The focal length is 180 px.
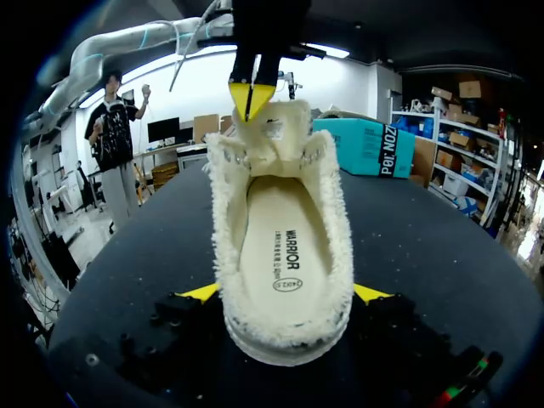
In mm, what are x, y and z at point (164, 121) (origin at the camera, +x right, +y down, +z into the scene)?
(-2012, -1616, 2199)

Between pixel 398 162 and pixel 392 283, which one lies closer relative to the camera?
pixel 392 283

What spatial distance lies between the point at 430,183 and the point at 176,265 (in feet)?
8.732

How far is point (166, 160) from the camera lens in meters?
2.584

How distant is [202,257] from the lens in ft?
0.502

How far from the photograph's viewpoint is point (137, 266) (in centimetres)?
13.0

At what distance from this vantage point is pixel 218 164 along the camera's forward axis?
0.104 meters

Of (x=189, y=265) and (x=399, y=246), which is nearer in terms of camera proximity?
(x=189, y=265)

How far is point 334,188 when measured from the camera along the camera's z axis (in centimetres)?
10.6

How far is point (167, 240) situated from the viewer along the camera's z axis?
0.172 meters

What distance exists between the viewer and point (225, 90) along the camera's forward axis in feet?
7.878

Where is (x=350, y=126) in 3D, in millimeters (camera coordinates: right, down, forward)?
(170, -231, 387)

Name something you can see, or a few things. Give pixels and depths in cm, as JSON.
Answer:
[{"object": "limp tongue", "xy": [269, 127], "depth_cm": 15.3}]

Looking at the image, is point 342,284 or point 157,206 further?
point 157,206

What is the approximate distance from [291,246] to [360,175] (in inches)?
15.31

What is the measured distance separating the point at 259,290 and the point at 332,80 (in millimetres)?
3804

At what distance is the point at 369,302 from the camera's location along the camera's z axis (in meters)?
0.070

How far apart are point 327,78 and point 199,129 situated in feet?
8.759
